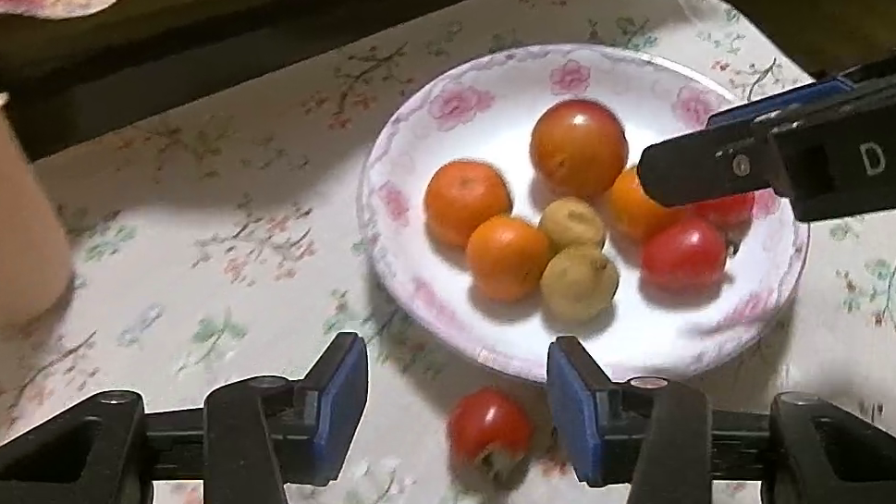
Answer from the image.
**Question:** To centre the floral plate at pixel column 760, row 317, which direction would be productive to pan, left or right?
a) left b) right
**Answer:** b)

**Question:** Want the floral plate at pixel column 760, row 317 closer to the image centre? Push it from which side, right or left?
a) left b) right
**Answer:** b)

